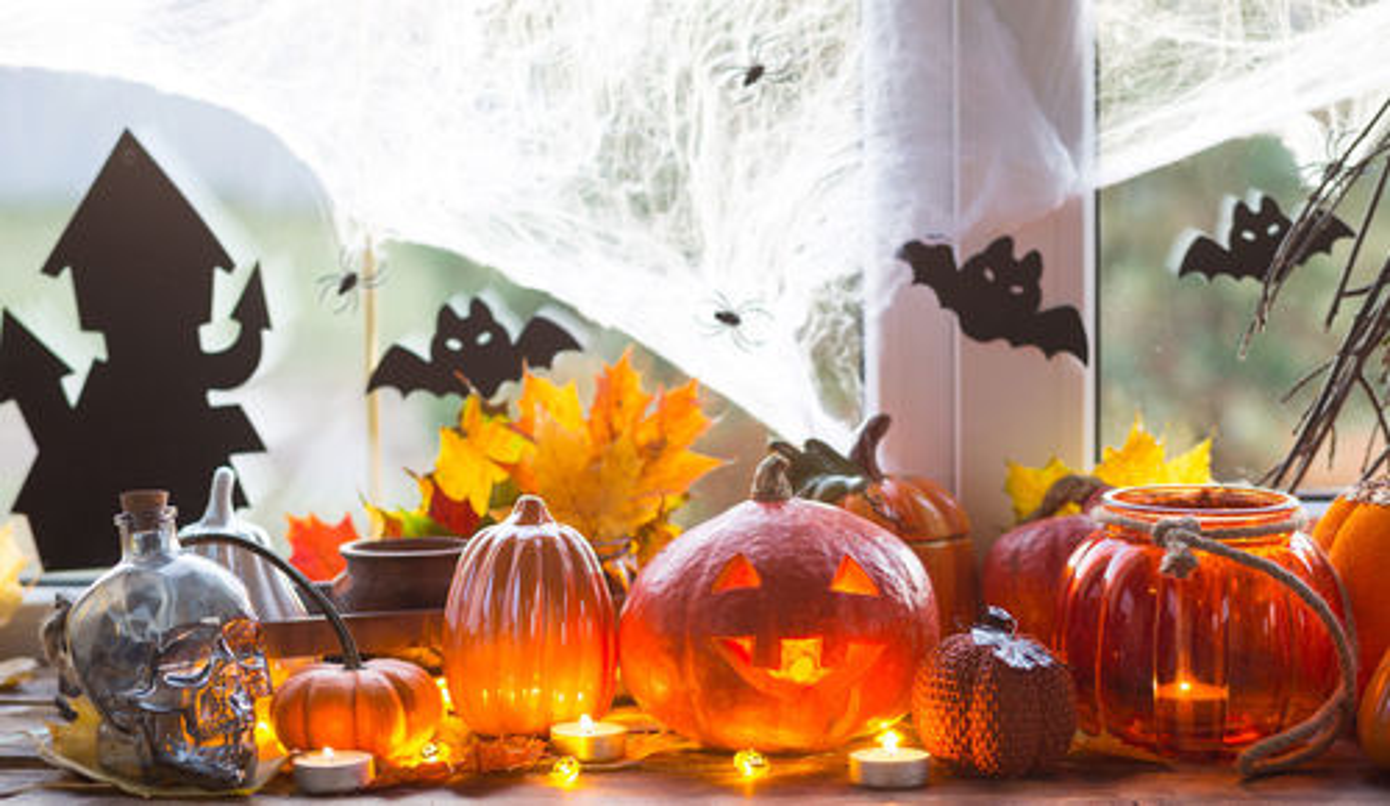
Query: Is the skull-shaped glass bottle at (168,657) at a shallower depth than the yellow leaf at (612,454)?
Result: yes
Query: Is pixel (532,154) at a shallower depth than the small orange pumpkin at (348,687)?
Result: no
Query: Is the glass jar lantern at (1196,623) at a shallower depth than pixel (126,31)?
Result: yes
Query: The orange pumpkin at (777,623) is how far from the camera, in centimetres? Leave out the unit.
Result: 121.2
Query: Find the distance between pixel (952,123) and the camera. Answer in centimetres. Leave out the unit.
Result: 145.7
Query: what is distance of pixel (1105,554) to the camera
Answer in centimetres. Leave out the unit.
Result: 126.0
